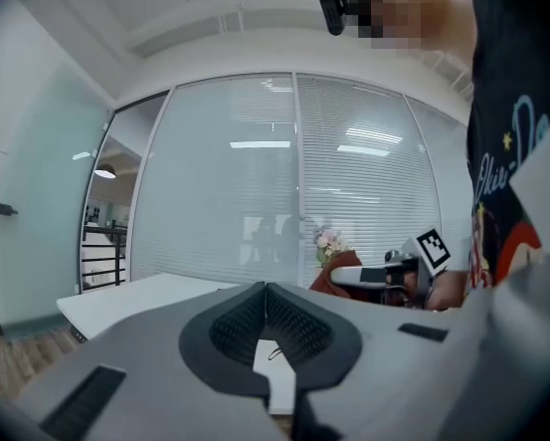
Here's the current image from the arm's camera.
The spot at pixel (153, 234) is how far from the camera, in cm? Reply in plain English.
The distance from the camera to the spot at pixel (153, 234) is 80.0 centimetres.
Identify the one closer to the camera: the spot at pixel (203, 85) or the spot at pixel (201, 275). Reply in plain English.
Comparing the spot at pixel (203, 85) and the spot at pixel (201, 275), the smaller distance from the camera belongs to the spot at pixel (201, 275).
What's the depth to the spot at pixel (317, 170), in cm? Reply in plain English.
The spot at pixel (317, 170) sits 82.7 centimetres from the camera.
